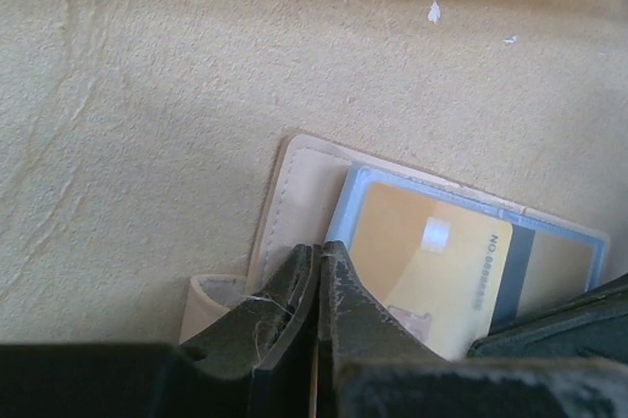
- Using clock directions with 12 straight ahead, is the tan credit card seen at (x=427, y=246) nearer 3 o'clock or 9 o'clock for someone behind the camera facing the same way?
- 3 o'clock.
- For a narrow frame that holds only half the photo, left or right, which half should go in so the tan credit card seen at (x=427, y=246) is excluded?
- Left.
